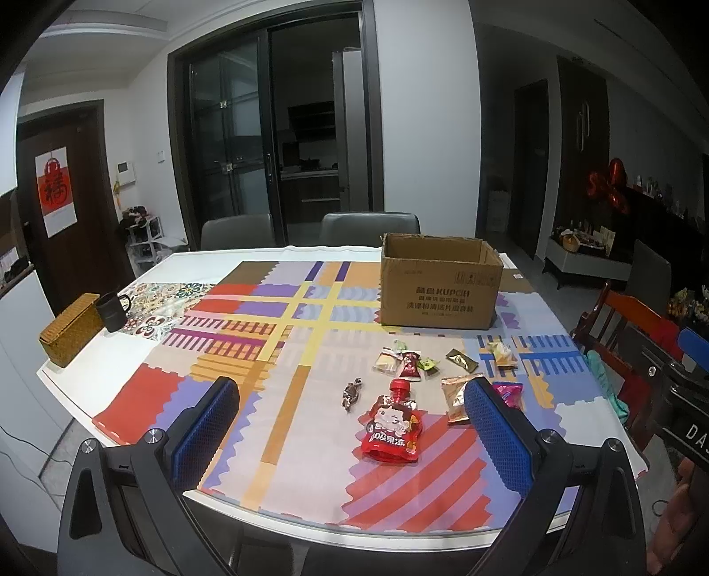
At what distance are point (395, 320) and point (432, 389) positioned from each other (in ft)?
0.569

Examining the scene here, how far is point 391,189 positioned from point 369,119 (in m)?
0.457

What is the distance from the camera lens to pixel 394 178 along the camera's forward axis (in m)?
1.503

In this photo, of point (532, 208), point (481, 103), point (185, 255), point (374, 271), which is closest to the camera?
point (374, 271)

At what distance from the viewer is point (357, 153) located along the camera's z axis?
5.186 feet

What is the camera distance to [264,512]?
24.6cm

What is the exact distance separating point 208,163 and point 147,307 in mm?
1533

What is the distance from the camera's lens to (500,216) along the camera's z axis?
329.2 centimetres

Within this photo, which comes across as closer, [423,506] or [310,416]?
[423,506]

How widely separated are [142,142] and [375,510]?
106.34 inches

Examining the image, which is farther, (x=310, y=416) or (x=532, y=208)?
(x=532, y=208)

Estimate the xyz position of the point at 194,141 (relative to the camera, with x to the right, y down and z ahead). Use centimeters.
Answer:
(-121.0, -123.8, 158.5)

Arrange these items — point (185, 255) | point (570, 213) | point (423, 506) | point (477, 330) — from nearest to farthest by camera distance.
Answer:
point (423, 506), point (477, 330), point (185, 255), point (570, 213)

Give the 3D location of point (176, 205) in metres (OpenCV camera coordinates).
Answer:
(-1.413, -0.774, 1.773)

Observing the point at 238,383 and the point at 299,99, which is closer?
the point at 238,383

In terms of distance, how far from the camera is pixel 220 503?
0.816 ft

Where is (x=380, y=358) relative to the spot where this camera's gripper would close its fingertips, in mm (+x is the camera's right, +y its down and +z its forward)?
(51, 65, 339)

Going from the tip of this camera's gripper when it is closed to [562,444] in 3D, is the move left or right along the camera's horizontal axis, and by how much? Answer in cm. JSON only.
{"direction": "right", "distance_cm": 6.5}

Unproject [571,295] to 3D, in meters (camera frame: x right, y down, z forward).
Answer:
(2.045, -0.055, 1.927)

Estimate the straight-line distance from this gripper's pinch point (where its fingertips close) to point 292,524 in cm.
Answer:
26.0

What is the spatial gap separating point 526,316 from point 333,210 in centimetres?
333.6

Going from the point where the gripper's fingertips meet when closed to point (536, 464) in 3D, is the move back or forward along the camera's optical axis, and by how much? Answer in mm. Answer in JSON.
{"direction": "back", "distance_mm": 76}

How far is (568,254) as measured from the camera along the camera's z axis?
5.933 ft

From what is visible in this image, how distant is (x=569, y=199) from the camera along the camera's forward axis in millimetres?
1873

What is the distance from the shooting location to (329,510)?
25.3 cm

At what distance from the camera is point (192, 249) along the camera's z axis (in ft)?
6.464

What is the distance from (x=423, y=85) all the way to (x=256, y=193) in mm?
1351
